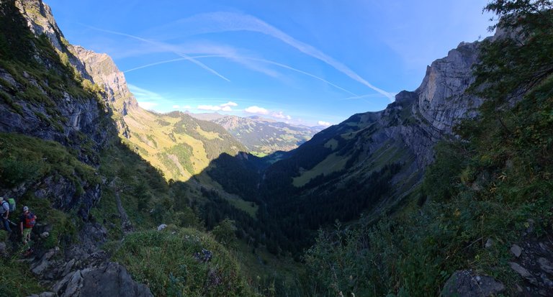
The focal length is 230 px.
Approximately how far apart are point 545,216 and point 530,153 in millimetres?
3757

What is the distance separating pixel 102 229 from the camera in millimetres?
26297

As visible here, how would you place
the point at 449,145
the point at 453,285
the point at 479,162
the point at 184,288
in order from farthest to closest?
the point at 449,145 > the point at 479,162 > the point at 184,288 > the point at 453,285

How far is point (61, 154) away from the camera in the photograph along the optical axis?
24000 millimetres

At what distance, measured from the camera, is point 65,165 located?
23.0 meters

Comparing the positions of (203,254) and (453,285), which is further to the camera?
(203,254)

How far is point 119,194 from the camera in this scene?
48281 millimetres

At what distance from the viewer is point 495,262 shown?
607 centimetres

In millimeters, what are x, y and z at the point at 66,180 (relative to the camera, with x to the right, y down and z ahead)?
(-20154, 3042, 21938)

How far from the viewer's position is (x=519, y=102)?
528 inches

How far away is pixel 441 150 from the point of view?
90.7ft

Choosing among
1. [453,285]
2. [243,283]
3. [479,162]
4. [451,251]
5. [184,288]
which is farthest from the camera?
[479,162]

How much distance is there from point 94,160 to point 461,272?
5275 cm

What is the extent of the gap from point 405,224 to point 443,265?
3.49 metres

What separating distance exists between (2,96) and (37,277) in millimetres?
25403

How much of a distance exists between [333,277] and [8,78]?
1687 inches

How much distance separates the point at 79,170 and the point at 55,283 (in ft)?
68.0

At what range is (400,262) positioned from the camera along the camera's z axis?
23.7 ft

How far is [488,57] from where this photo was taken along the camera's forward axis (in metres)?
16.6

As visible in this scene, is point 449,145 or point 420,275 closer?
point 420,275

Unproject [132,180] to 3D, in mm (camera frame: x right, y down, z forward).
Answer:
(-40908, 9022, 65062)

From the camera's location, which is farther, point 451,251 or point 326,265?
point 326,265

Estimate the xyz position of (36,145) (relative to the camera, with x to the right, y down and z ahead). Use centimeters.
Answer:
(-2358, -28, 2244)
